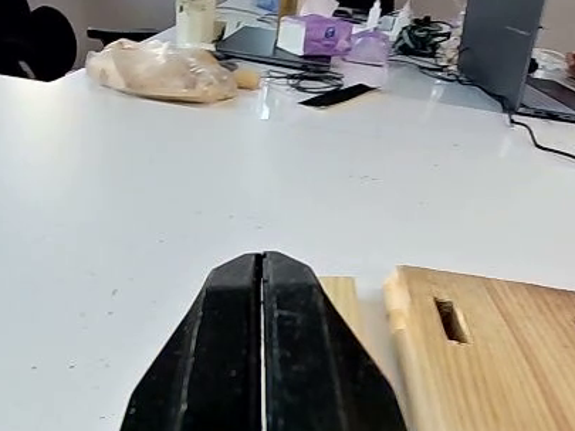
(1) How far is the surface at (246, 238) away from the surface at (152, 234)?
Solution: Approximately 72 mm.
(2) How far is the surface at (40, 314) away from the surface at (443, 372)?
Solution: Approximately 221 mm.
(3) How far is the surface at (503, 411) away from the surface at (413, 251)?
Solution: Approximately 167 mm.
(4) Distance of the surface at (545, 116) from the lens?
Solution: Its depth is about 801 mm.
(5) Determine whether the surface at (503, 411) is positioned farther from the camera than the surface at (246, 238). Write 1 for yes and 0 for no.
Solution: 0
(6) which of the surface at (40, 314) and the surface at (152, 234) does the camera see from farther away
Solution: That's the surface at (152, 234).
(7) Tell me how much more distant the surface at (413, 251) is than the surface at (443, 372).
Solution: I'd say 142 mm.
